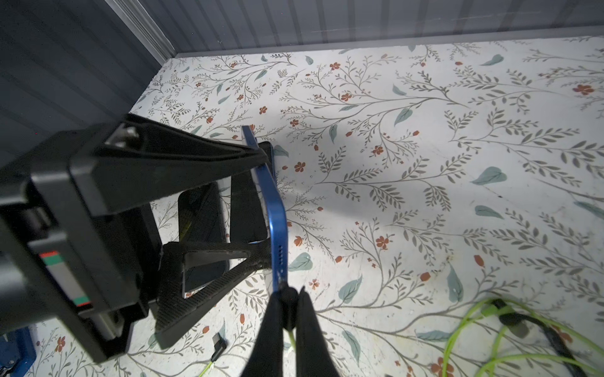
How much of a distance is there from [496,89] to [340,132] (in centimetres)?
19.7

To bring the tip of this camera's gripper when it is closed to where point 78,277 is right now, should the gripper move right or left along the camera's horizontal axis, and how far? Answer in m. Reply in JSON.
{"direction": "left", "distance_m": 0.084}

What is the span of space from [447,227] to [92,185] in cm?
27.6

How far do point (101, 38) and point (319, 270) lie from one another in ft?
2.292

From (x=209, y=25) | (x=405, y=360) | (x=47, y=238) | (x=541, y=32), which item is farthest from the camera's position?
(x=209, y=25)

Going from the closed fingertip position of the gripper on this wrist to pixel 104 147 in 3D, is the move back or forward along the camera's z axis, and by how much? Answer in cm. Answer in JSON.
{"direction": "back", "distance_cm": 1.8}

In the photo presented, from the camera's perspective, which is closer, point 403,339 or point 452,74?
point 403,339

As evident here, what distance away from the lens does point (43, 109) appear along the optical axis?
1.454ft

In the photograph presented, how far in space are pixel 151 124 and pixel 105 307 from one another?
8.3cm

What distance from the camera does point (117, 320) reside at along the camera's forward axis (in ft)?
0.365

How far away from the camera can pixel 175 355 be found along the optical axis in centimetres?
25.1

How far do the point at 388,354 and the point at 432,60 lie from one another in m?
0.362

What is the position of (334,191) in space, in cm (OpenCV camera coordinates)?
(5.4, 0.8, 27.5)

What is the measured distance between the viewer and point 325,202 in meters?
0.273

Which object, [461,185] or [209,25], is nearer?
[461,185]

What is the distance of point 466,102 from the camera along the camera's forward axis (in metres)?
0.272

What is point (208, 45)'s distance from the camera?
0.564 m

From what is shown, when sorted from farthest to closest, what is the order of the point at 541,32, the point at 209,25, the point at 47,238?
the point at 209,25, the point at 541,32, the point at 47,238

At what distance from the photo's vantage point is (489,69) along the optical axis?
0.281 metres

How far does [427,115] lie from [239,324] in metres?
0.338

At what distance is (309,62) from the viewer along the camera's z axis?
1.316ft

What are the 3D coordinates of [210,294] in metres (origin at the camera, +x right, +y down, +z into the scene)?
(-0.052, 0.064, 0.133)

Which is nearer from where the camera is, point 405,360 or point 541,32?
point 405,360

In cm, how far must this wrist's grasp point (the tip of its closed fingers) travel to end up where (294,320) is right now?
1.6

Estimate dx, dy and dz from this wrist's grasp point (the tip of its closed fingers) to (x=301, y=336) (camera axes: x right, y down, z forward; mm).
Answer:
(2, -4, -25)

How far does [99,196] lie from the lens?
0.240 feet

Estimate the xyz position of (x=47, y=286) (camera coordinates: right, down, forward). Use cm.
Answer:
(-9.3, 3.6, 8.0)
